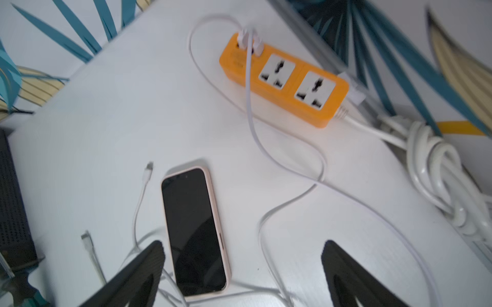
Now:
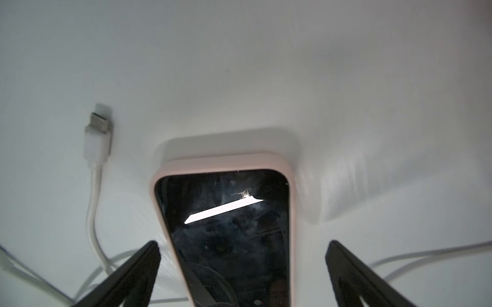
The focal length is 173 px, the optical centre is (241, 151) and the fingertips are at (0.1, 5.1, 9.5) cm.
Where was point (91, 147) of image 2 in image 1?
[145, 173]
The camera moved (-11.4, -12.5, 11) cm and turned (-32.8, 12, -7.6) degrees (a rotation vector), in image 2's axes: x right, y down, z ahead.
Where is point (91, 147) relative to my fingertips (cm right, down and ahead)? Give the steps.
Match in image 1: (145, 173)
Lens distortion: small
With the camera's turn undone = (145, 173) rotated by (32.8, -12, 7.6) degrees = (76, 41)
Disparity in y = 41 - 147 = -106 px
Pixels from centre = 41 - 151 = -110 px
Depth = (focal length * move down - pixels from centre * move ahead) / disparity = (173 * (-12.5) - (-110) * 11) / (-106) = (-2162.5 - (-1210)) / (-106) = -952.5 / (-106) = 9.0 cm
Right of the camera = (x - centre x) * depth / focal length = (91 - 241) * 9.0 / 173 = -7.8 cm
Down from the camera = (y - centre y) * depth / focal length = (147 - 151) * 9.0 / 173 = -0.2 cm
From the fingertips = (right, down, depth) - fingertips = (-7.8, -0.2, 9.0) - (0.1, 5.1, 9.5) = (-7.9, -5.3, -0.5) cm
Would closing now pinch that exact spot? no
